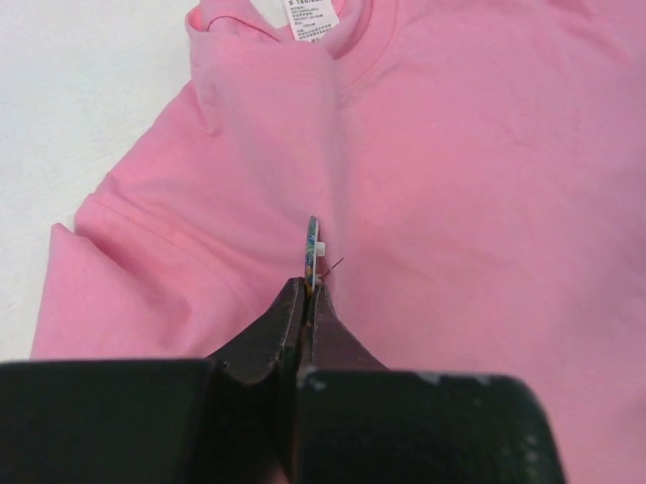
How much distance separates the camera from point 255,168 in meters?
0.22

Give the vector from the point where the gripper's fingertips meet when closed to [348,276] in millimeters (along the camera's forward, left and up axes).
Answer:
(83, -21, -1)

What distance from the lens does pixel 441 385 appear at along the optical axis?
0.108 ft

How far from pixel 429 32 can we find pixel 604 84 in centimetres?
12.6

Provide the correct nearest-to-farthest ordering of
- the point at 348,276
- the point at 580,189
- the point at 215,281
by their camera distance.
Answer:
the point at 215,281
the point at 348,276
the point at 580,189

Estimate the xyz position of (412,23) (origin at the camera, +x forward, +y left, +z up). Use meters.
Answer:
(0.261, -0.061, 0.148)

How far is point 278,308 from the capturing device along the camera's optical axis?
0.372 feet

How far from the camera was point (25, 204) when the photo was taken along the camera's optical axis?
8.70 inches

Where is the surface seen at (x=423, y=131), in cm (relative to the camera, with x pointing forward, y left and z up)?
(25.1, -6.5, 7.3)

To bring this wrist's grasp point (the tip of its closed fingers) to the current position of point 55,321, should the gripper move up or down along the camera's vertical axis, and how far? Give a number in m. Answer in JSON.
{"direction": "down", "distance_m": 0.021}

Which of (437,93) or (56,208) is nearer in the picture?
(56,208)

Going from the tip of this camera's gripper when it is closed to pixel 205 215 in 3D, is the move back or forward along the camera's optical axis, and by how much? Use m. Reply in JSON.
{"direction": "forward", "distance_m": 0.067}

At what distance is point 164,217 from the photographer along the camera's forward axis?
0.708ft

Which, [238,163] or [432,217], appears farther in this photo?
[432,217]

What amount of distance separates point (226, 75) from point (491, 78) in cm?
17.1

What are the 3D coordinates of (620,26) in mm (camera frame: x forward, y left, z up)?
(276, -210, 154)

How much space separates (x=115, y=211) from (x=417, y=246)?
0.564ft

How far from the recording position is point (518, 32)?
0.878ft

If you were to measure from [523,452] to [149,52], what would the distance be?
0.28 m

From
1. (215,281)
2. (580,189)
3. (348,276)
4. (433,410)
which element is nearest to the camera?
(433,410)

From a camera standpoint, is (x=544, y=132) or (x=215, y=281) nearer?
(x=215, y=281)

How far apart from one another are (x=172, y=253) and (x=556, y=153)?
0.25 meters

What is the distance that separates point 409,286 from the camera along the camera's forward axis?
23.5cm

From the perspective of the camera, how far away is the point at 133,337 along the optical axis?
0.20m

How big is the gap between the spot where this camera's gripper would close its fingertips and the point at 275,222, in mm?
76

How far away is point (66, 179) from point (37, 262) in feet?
0.16

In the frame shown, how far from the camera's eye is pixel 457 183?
248 mm
